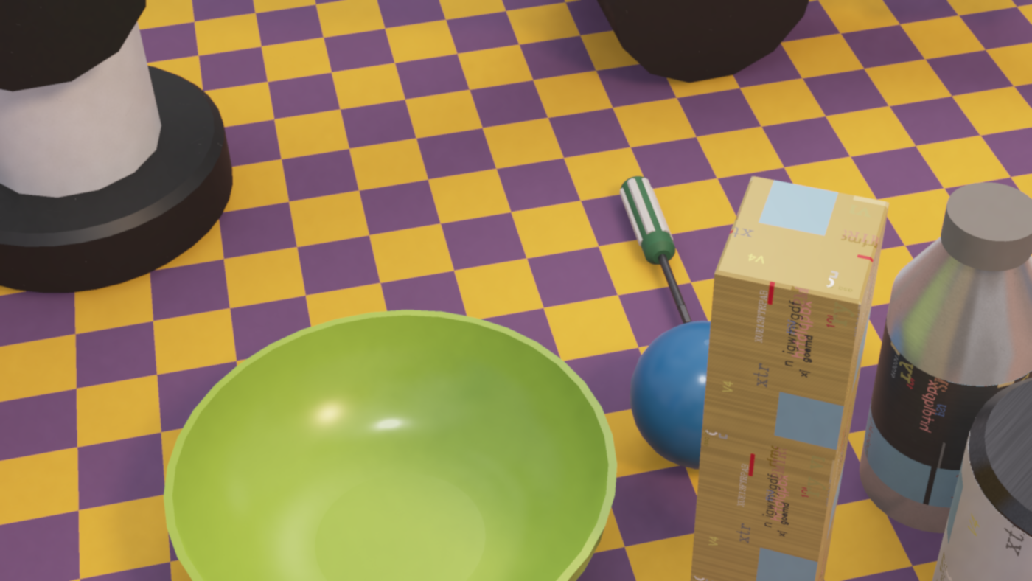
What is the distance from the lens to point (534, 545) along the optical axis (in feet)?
1.882

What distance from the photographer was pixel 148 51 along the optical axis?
2.729 ft

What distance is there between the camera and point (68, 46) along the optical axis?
2.039ft

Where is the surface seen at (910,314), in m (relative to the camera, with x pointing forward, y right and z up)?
(0.532, 0.134, -0.008)

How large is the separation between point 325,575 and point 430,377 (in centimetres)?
9.1

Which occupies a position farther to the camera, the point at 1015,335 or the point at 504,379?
the point at 504,379

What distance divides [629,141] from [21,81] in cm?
28.7

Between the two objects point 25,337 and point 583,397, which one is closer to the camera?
point 583,397

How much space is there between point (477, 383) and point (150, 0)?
1.219 feet

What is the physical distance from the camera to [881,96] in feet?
2.573

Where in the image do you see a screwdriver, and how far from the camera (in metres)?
[652,232], 0.691 metres

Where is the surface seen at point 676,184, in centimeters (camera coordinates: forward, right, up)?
(73.8, 7.5, 5.0)

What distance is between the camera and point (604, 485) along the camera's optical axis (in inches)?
21.86

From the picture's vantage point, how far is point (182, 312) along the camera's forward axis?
0.683m

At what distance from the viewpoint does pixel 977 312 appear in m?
0.517

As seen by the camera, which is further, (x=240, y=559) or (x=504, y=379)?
(x=504, y=379)

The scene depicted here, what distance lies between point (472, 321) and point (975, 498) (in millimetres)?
214

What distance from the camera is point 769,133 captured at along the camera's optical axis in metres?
0.764
